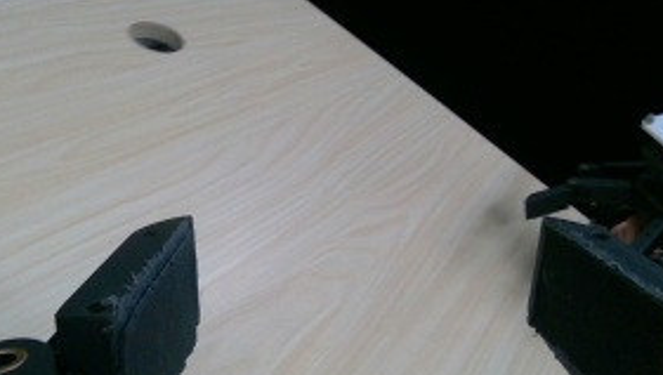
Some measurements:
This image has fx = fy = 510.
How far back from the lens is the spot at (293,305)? Roughly 33.0 cm.
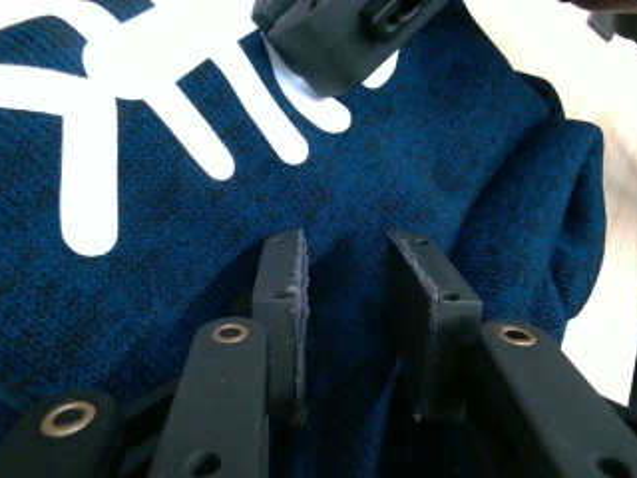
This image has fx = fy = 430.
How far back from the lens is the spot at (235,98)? Roughly 12.6 cm.
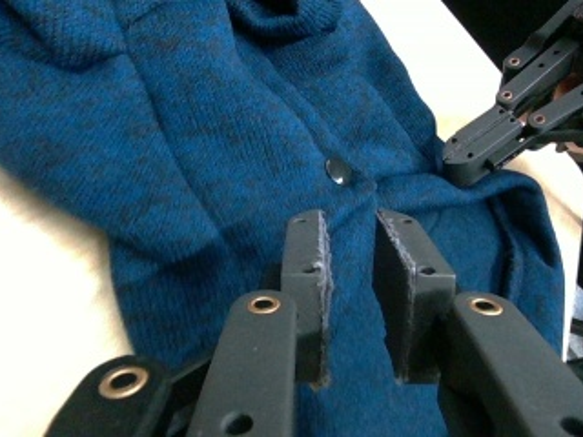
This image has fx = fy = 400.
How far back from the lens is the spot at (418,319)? Roughly 7.4 cm.
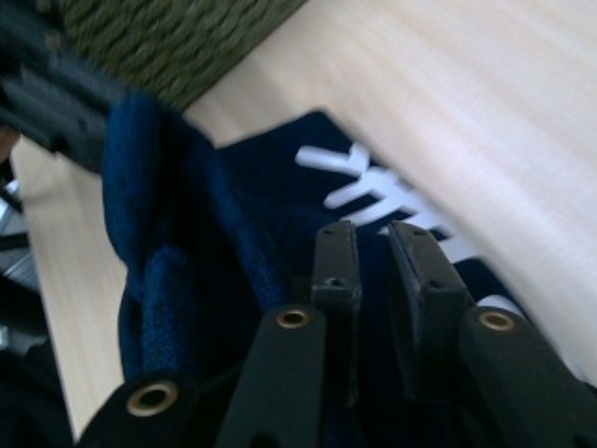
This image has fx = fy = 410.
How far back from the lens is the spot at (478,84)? Roughly 22.3 cm.
